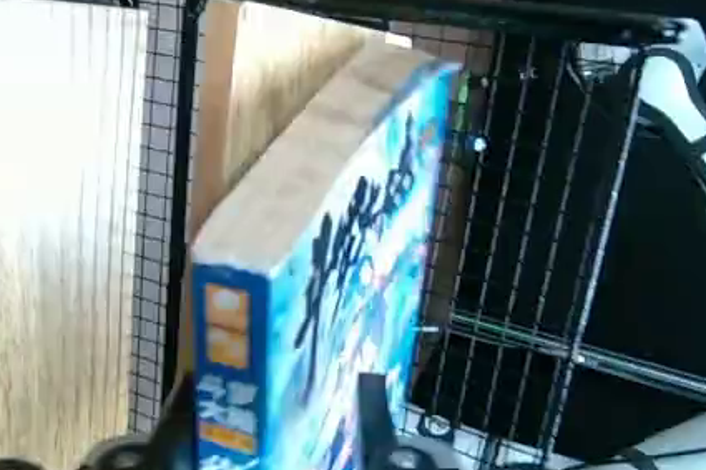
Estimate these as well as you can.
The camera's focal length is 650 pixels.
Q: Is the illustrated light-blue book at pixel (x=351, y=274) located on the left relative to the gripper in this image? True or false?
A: false
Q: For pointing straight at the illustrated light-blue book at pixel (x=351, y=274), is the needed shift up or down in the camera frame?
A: up
